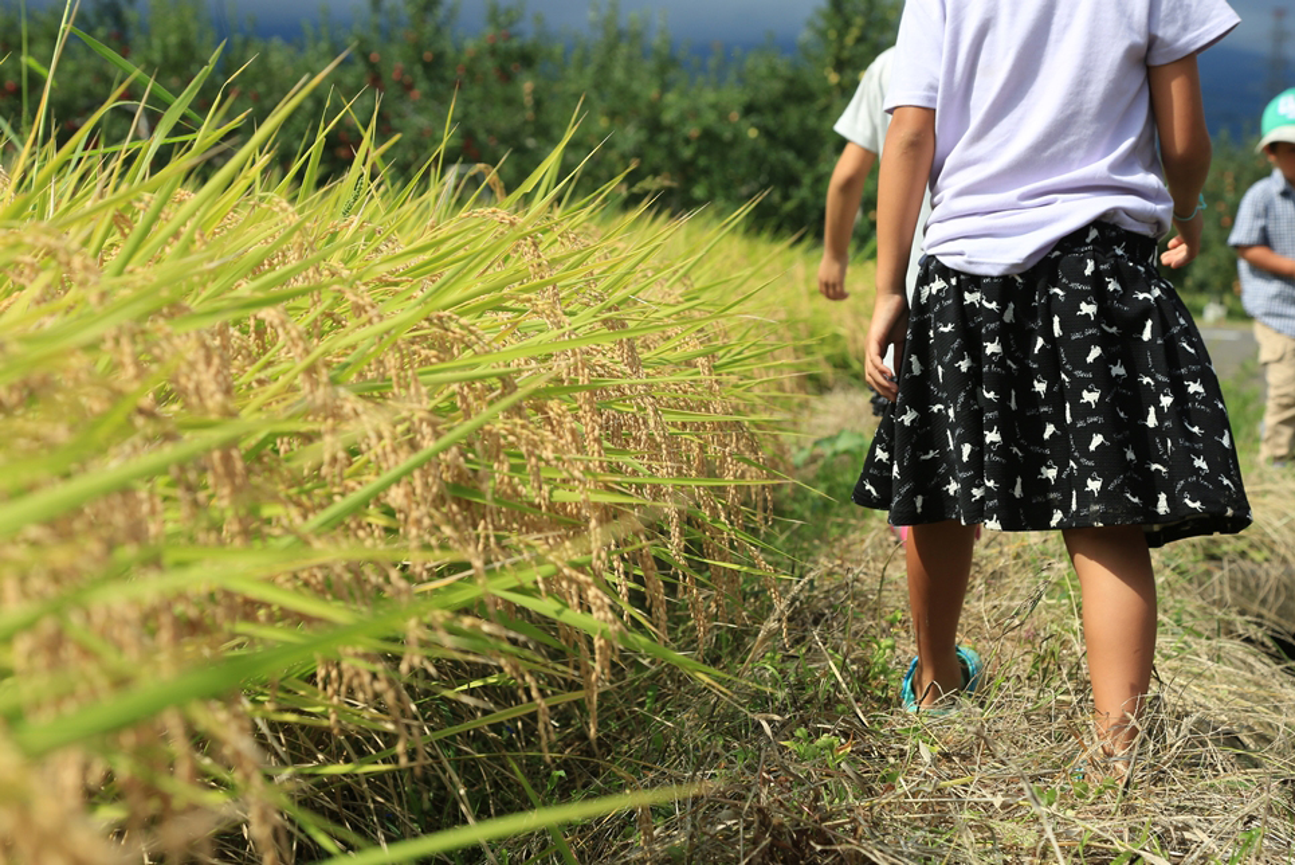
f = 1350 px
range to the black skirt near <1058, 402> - 5.3 feet
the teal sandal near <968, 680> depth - 6.0 feet
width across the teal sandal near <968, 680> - 0.3 feet
